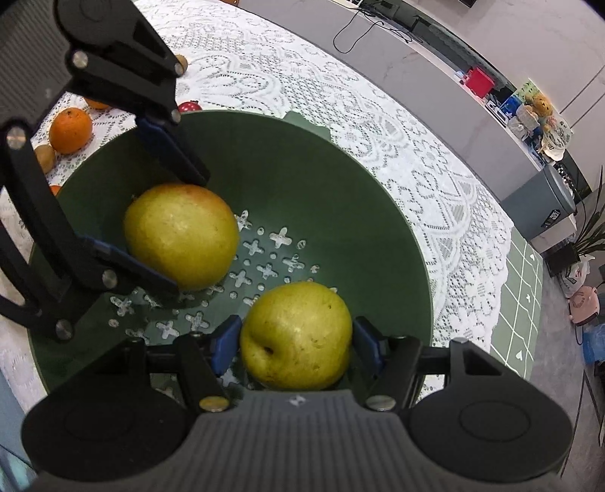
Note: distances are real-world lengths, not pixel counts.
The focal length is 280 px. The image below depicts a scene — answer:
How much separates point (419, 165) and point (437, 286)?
0.553 ft

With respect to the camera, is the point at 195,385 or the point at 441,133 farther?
the point at 441,133

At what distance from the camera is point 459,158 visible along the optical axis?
1.25m

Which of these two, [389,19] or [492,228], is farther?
[389,19]

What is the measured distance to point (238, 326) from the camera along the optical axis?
13.1 centimetres

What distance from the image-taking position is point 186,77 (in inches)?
10.70

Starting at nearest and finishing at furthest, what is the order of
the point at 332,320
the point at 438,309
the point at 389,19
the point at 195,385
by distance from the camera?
the point at 195,385 < the point at 332,320 < the point at 438,309 < the point at 389,19

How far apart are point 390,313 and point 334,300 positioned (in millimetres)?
42

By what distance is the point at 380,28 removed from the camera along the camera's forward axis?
1.04 metres

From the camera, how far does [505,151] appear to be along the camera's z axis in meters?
1.05

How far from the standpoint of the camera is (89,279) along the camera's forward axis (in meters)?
0.08

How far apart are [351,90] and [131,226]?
0.37 meters

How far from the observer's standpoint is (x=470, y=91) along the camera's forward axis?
1.04 metres

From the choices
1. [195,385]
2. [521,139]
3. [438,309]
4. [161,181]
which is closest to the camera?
[195,385]

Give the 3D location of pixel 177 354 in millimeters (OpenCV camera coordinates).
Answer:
(-40, 33, 84)

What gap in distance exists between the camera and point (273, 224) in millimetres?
212

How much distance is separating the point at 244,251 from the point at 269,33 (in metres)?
0.43

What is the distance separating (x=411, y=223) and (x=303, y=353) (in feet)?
0.70

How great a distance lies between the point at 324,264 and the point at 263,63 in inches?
12.19

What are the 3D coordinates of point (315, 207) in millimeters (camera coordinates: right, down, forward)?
(12, -32, 189)

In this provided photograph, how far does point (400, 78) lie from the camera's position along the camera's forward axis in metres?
1.18

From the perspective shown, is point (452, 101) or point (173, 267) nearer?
point (173, 267)

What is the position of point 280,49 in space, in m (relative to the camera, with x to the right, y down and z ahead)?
(-0.028, -0.328, 0.367)
